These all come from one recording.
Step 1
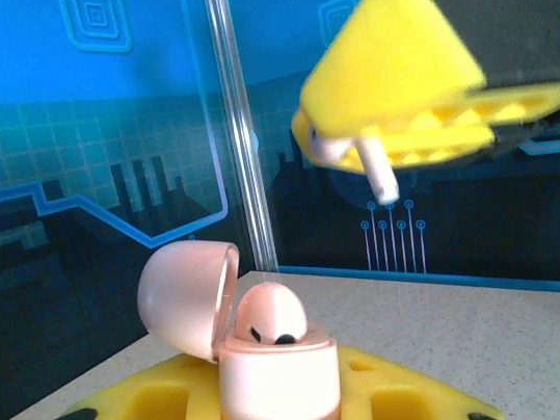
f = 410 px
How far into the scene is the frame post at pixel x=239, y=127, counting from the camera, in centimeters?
88.8 cm

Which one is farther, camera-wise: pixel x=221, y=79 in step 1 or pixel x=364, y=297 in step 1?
pixel x=221, y=79 in step 1

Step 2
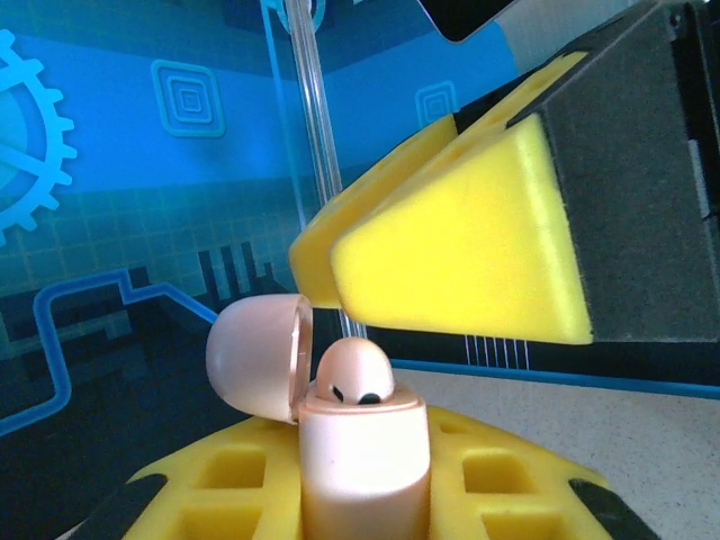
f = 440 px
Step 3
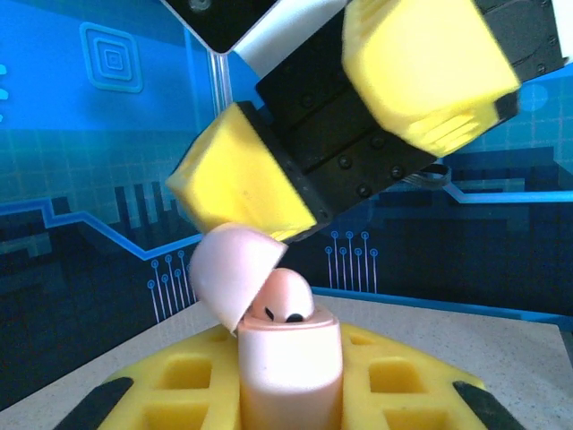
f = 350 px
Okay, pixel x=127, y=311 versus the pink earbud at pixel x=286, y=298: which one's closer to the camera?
the pink earbud at pixel x=286, y=298

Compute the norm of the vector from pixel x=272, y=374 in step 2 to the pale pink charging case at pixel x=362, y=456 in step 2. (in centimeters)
1.7 cm

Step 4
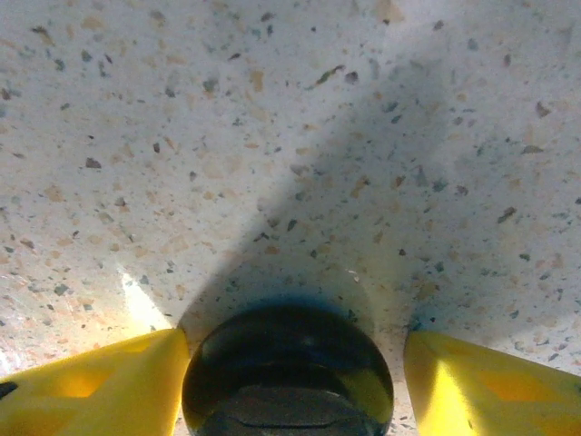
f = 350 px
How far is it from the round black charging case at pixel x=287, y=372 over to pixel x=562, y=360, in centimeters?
7.9 cm

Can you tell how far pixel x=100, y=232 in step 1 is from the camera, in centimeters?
64.2 cm

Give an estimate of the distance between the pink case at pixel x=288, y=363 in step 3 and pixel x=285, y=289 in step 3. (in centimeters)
1.3 cm

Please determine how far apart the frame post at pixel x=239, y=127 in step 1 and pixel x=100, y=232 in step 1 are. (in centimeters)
38.4 cm

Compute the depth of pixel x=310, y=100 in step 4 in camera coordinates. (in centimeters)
6.4 cm

